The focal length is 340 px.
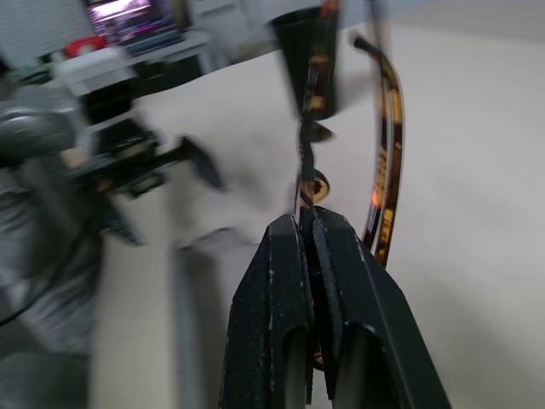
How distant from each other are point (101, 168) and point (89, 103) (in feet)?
0.161

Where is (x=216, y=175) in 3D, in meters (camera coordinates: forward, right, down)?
(0.267, -0.042, -0.022)

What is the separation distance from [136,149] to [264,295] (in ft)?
0.806

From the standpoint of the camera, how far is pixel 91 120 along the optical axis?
10.18 inches

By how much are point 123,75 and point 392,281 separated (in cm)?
24.7

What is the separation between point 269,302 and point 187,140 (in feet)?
0.827

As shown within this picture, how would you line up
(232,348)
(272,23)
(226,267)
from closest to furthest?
1. (232,348)
2. (226,267)
3. (272,23)

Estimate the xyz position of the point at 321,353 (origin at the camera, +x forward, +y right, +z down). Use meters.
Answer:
(0.067, 0.010, 0.030)

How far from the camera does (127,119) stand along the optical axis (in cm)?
27.0

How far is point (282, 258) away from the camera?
0.070m

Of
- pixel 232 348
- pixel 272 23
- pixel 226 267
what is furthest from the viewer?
pixel 272 23

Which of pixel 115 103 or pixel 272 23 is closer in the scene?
pixel 115 103

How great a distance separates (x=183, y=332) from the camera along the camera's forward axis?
210 mm

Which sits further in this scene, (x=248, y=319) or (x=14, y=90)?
(x=14, y=90)

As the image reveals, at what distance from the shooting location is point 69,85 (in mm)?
226

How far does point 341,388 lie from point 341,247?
27 millimetres

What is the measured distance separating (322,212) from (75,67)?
22.5cm

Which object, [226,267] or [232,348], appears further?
[226,267]

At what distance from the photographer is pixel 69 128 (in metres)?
0.312

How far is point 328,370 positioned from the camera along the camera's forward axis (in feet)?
0.216

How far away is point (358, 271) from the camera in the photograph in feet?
0.218

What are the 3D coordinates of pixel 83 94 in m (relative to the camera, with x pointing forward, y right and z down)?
(0.231, -0.129, -0.076)

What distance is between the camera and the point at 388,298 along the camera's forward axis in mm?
63
